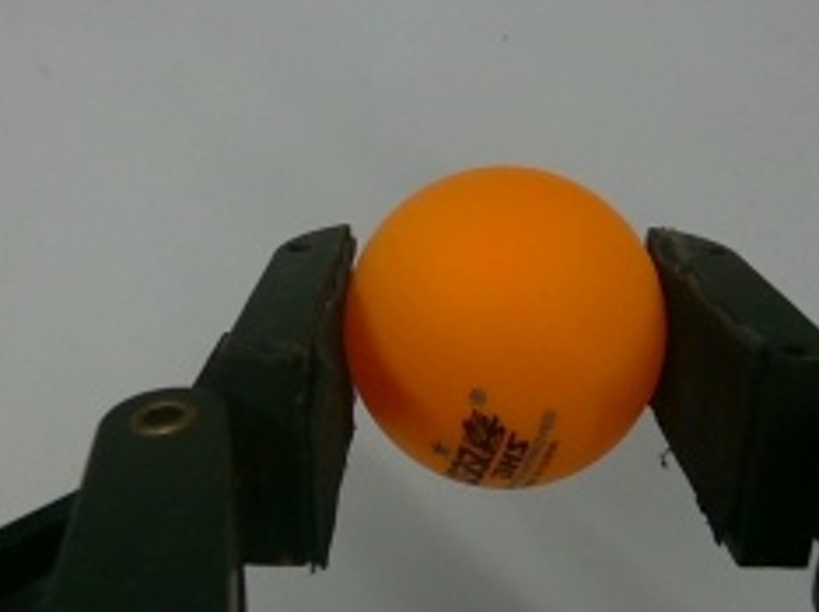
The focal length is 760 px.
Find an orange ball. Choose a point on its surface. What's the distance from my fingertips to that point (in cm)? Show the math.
Where the fingertips would meet: at (496, 288), depth ≈ 11.2 cm
Orange ball: at (502, 302), depth ≈ 7.3 cm
Forward = object depth - fingertip depth = 7.3 - 11.2 = -3.9 cm
Right of the fingertips ≈ -0.2 cm
Down from the fingertips ≈ -0.1 cm
Total distance = sqrt(forward^2 + right^2 + down^2) = sqrt((-3.9)^2 + (-0.2)^2 + (-0.1)^2) = 3.9 cm
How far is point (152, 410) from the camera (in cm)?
6.9
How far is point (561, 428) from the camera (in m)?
0.075
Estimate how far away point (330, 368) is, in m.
0.078
